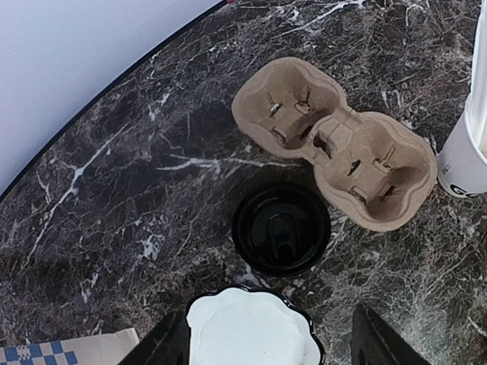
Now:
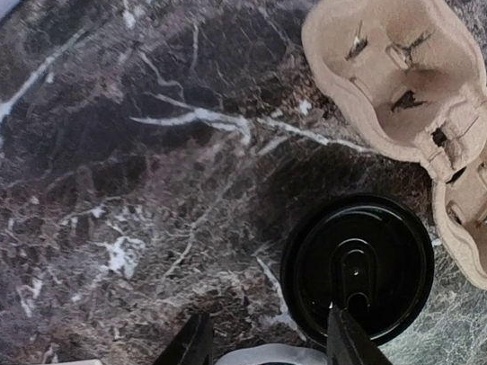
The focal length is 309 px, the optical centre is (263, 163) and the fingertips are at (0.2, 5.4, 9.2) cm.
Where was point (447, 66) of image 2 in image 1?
[328, 103]
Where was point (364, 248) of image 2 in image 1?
[286, 217]
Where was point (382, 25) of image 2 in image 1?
[290, 92]
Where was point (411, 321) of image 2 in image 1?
[320, 254]
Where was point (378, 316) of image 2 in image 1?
[300, 253]
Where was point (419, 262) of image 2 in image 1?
[319, 218]
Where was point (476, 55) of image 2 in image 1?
[337, 89]
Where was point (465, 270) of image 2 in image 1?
[351, 216]
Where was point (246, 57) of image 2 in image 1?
[215, 127]
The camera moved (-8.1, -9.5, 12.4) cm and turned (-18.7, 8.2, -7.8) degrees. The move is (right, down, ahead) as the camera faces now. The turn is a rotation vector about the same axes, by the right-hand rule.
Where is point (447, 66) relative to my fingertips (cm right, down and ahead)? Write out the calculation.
Match in image 1: (328, 103)
Lens distortion: too large to triangulate
Depth ≈ 16.6 cm
Right of the camera ≈ 11.8 cm
Down from the camera ≈ -6.2 cm
Offset = (right, down, depth) − fingertips = (11.8, -6.2, 16.6) − (0.2, 5.4, 9.2) = (11.6, -11.6, 7.4) cm
Between the fingers? no
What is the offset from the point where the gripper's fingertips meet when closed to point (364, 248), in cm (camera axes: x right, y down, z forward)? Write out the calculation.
Match in image 1: (286, 217)
Lens distortion: small
With the camera's turn undone = (286, 217) rotated by (18.7, -8.2, 7.8) degrees = (241, 115)
Disparity in y = 115 − 248 = -133 px
Pixels from centre = 115 − 163 = -48 px
Depth = (focal length × move down − pixels from centre × move ahead) ÷ disparity = (309 × (-9.5) − (-48) × 12.4) ÷ (-133) = (-2935.5 − (-595.2)) ÷ (-133) = -2340.3 ÷ (-133) = 17.6 cm
Right of the camera ≈ 6.1 cm
Down from the camera ≈ 5.2 cm
Offset = (right, down, depth) − fingertips = (6.1, 5.2, 17.6) − (0.2, 5.4, 9.2) = (5.9, -0.2, 8.4) cm
Between the fingers? no
